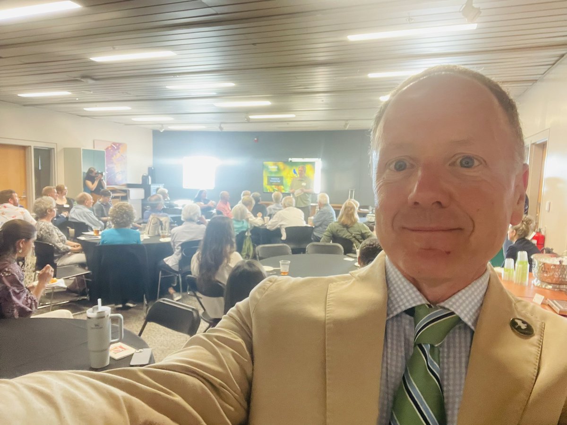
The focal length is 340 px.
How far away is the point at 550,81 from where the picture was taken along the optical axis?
4.89m

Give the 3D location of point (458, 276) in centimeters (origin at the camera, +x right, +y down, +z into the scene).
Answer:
(36, 13, 70)

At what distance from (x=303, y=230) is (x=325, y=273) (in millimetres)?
2481

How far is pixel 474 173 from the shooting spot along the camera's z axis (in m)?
0.69

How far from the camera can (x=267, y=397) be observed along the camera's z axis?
724 mm

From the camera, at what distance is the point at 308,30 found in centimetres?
371

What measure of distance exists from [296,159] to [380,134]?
11329 mm

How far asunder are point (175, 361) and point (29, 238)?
2749 millimetres

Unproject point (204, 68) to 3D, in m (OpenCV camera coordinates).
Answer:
(-1.21, -2.20, 5.17)

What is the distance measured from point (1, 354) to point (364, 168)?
1061 cm

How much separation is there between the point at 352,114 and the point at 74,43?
6329 millimetres

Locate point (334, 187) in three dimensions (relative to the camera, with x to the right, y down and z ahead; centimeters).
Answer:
(176, -86, 1174)

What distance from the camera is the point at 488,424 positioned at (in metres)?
0.63

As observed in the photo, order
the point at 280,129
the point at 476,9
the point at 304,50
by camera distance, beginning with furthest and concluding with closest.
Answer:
the point at 280,129
the point at 304,50
the point at 476,9

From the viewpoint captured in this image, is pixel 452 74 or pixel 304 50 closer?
pixel 452 74

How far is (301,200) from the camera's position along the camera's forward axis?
10.0 metres

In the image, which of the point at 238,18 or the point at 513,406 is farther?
the point at 238,18

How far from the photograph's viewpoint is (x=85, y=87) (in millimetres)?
6430

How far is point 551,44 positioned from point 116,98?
7.69 meters

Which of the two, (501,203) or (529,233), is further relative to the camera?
(529,233)

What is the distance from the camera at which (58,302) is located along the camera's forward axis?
4473 millimetres

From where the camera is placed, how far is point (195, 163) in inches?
510

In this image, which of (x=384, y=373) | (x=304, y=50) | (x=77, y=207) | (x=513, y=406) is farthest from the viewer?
(x=77, y=207)
